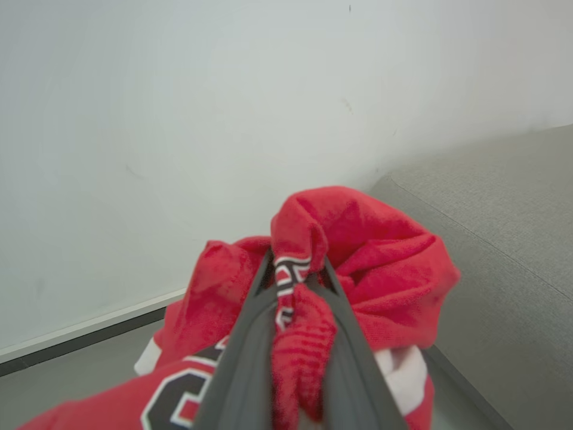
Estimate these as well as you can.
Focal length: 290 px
> depth of the spot at [67, 175]
In centimeters, please. Tell me briefly.
It's roughly 44.9 cm from the lens.
> Is distance camera to the spot at [234, 126] smaller than 100 cm? Return a boolean.
true
> Compared with the spot at [243, 163], is the spot at [502, 210] farther from the camera? Return a boolean.
false
> How much distance separates the camera from the spot at [187, 258]? In centimeters, please. Tell me briefly.
Somewhere near 63.6 cm.
> From the camera's point of view, is the spot at [139, 158] more than 97 cm away? Return a boolean.
false
> How far away from the viewer does the spot at [333, 74] sit? In centimeters, please. Tell me briefly.
The camera is 57.5 cm from the spot at [333, 74].
> How far do you reckon the spot at [139, 158] is from the spot at [234, 126]? In centimeters, please. Tell me briefly.
My estimate is 17.2 cm.
